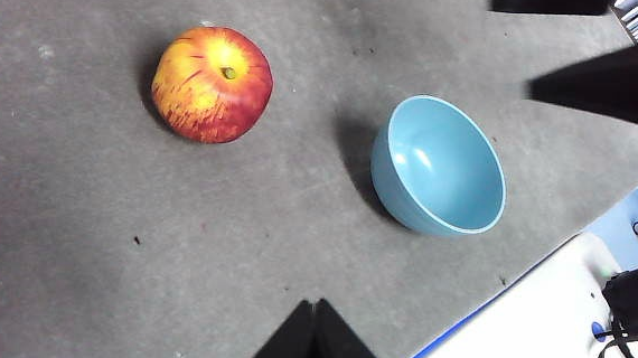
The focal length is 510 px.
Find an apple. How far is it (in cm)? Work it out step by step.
Position in the image: (213, 75)
Opposite edges: (194, 139), (231, 29)
Size in the image = √((231 - 194)² + (139 - 29)²) = 116 px
Actual size ≈ 7.6 cm
Depth = focal length × actual size / size in the image = 510 × 7.6 / 116 = 33.4 cm
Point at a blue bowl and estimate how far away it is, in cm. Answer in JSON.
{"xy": [437, 173], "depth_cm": 46.5}
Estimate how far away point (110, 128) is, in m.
0.335
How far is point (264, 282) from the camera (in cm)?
34.5
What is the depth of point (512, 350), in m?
0.438
